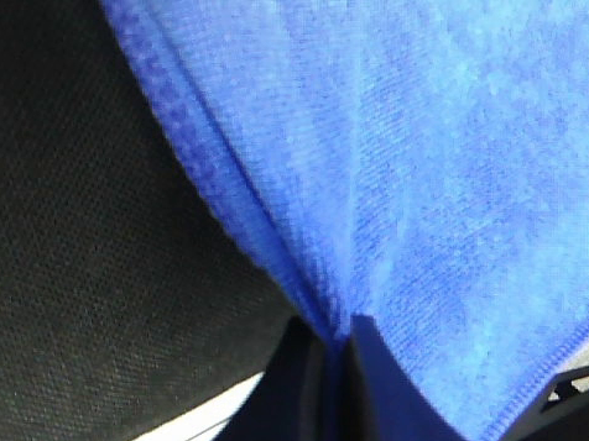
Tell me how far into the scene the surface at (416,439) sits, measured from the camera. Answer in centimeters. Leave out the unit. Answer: 7.6
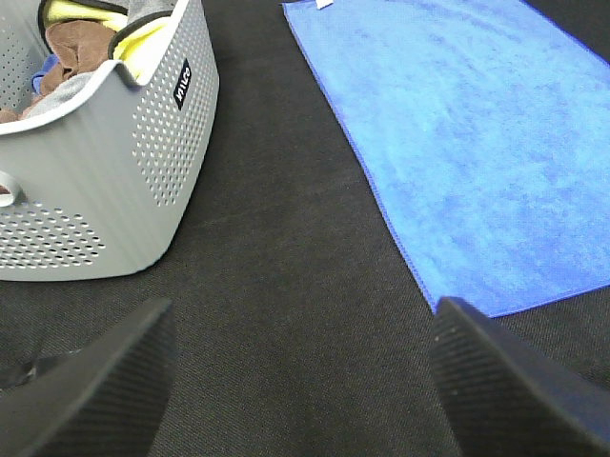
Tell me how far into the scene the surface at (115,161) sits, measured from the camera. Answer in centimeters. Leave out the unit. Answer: 36.2
